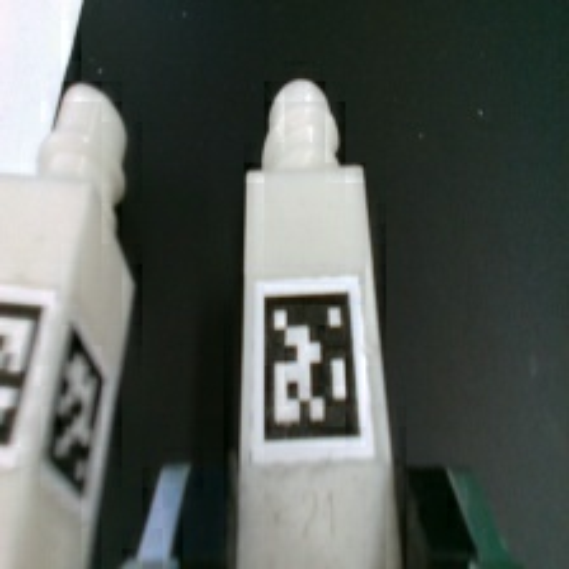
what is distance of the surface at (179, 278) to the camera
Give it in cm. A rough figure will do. 13 centimetres
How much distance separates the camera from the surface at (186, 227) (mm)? 138 millimetres
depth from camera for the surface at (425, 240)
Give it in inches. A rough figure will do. 5 inches
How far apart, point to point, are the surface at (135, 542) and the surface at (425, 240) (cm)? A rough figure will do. 10 centimetres
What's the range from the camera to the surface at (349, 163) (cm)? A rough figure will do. 14 centimetres
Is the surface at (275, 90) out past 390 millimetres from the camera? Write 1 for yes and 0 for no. 0
